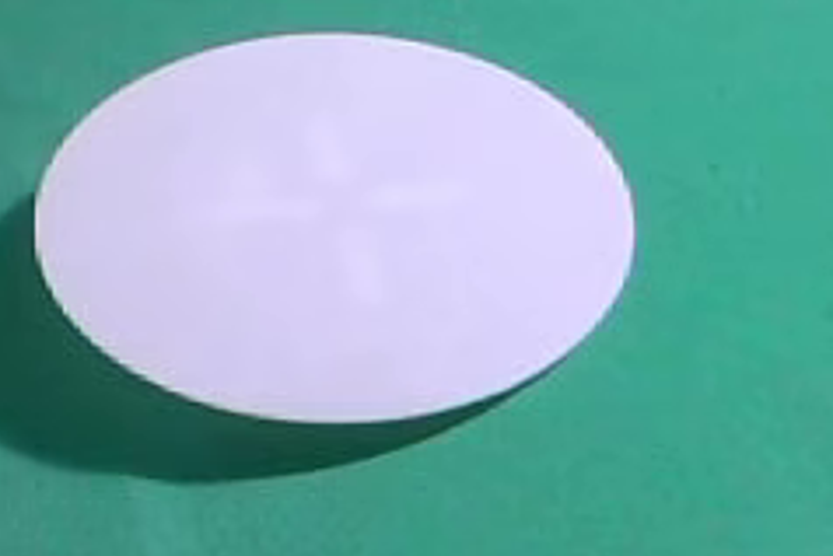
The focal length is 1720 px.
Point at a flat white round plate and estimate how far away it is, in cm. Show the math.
Pixel: (334, 225)
Endpoints: (36, 227), (635, 227)
Span in pixels = 635 - 36 = 599 px
Physical span ≈ 11.7 cm
Depth = focal length * physical span / span in pixels = 1720 * 11.7 / 599 = 33.6 cm
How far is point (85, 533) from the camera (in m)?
0.294
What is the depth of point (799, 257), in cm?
34.1
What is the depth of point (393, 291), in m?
0.330
